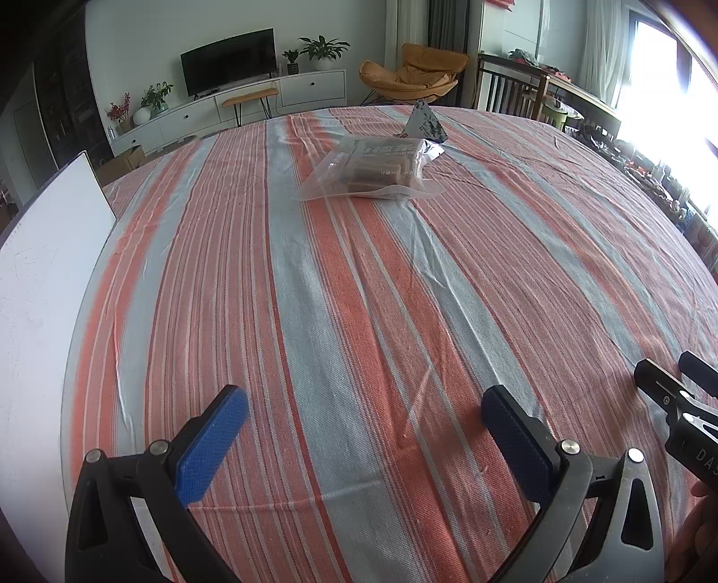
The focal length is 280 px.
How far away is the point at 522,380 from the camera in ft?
0.38

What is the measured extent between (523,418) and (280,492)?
0.10 m

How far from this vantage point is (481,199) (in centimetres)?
20.7

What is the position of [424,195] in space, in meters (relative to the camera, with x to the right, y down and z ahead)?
(0.050, -0.091, 0.207)

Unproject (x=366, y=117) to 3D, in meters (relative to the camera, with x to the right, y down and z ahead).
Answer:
(0.005, -0.288, 0.346)

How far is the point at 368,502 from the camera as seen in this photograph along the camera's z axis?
3.43 inches

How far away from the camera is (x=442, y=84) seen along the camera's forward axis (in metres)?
1.32

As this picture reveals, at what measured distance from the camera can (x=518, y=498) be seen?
8.3 centimetres

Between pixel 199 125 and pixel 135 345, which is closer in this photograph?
pixel 135 345

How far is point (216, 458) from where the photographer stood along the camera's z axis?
7.6cm

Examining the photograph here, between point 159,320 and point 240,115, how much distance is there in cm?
263.6

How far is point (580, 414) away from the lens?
0.10 meters

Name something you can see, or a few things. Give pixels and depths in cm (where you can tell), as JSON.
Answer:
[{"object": "white board", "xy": [40, 287]}, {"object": "small silver pyramid-shaped foil packet", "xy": [423, 123], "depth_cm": 25.6}, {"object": "orange-and-grey striped tablecloth", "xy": [359, 314], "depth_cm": 13.8}]

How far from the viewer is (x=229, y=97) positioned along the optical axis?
1.69m

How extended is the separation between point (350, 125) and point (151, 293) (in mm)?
321

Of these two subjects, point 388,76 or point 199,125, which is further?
point 199,125

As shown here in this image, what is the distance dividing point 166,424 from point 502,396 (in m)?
0.15

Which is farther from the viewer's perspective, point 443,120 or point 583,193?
point 443,120
